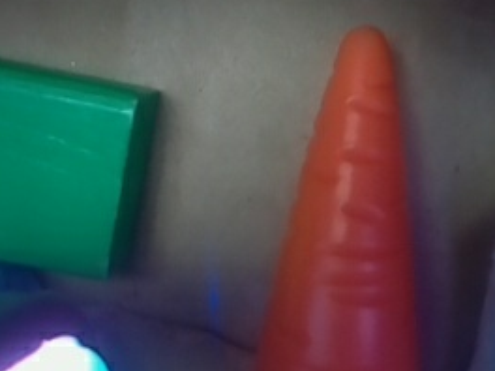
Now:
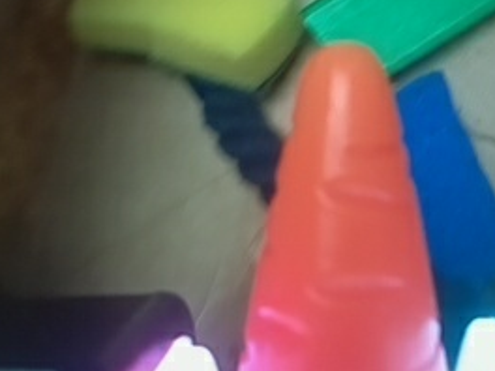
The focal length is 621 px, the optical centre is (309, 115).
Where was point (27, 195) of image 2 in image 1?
out of view
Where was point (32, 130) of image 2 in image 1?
out of view
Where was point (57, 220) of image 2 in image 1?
out of view
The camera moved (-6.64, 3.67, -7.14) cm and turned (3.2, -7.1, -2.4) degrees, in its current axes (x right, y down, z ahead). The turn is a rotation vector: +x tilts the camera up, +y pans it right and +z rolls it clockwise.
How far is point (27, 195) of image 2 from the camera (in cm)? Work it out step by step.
Match in image 1: out of view, so can't triangulate
Depth ≈ 20.2 cm
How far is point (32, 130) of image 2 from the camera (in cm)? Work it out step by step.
Match in image 1: out of view, so can't triangulate
Depth ≈ 20.0 cm
